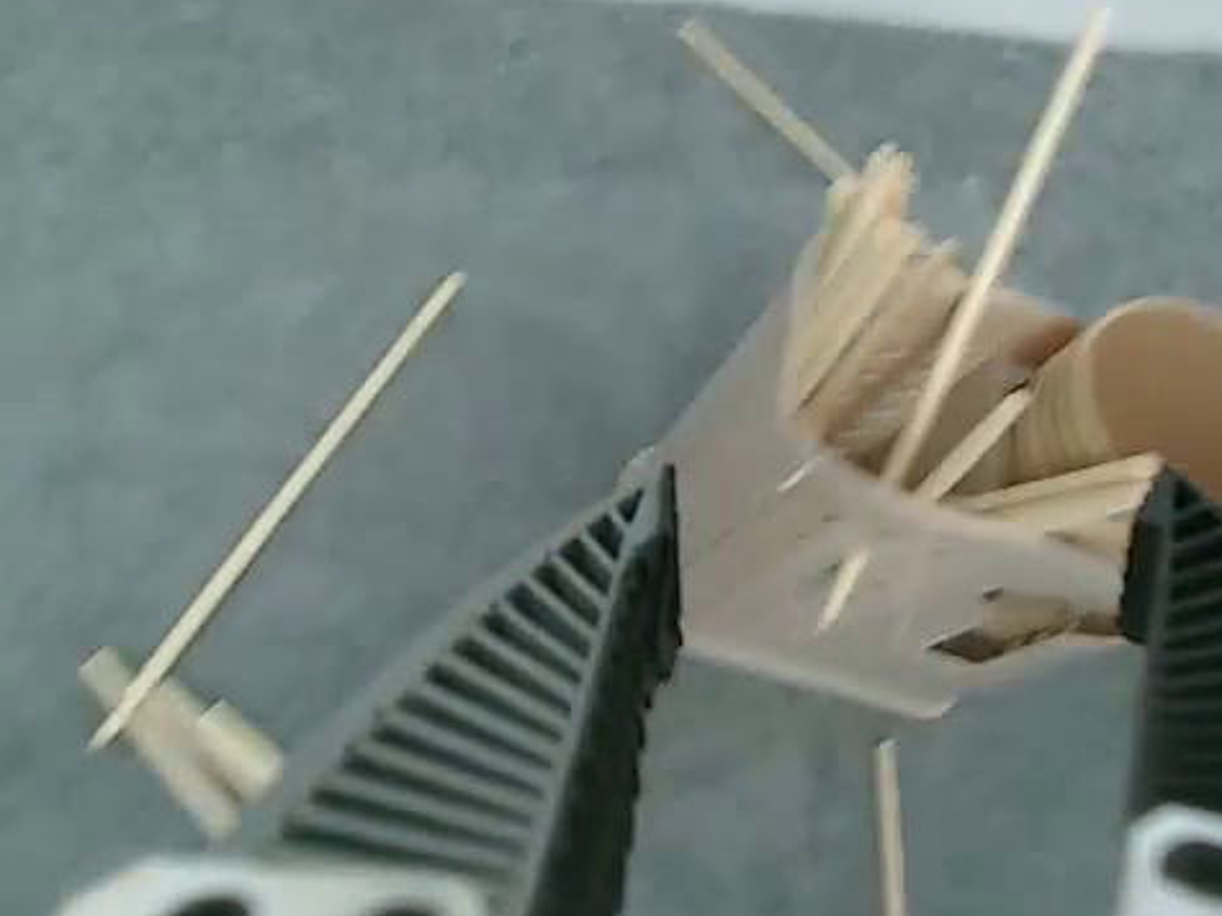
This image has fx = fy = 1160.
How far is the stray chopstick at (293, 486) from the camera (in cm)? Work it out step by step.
Real span ≈ 16.3 cm
Edges: (95, 747), (457, 273)
Span in pixels = √((457 - 95)² + (747 - 273)²) = 596 px
Distance = focal length · real span / span in pixels = 1160 · 16.3 / 596 = 31.7 cm
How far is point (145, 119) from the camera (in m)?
0.352
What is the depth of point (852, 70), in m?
0.483
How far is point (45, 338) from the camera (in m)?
0.324
